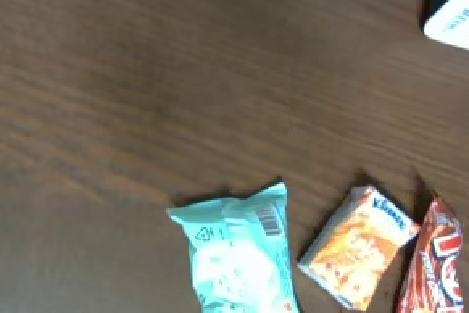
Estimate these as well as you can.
<question>Seen from the camera, which direction should I sweep my arm to get from the green packet @ (236,228) over to the orange snack packet @ (368,229): left or right?
1: right
2: left</question>
<answer>1</answer>
<question>Suppose a bug flipped the camera feed horizontally. Would the green packet @ (236,228) then show up to the left or right of the orange snack packet @ (368,229)?
1: right
2: left</question>
<answer>1</answer>
